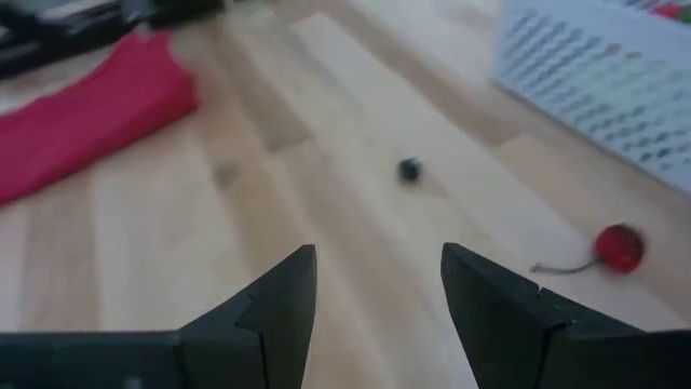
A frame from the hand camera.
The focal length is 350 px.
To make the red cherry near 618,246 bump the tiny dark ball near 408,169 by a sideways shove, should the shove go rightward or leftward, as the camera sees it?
Leftward
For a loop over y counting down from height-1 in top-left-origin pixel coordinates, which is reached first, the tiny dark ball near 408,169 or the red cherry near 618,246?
The red cherry
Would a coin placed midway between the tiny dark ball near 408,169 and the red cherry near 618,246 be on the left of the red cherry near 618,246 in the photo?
Yes
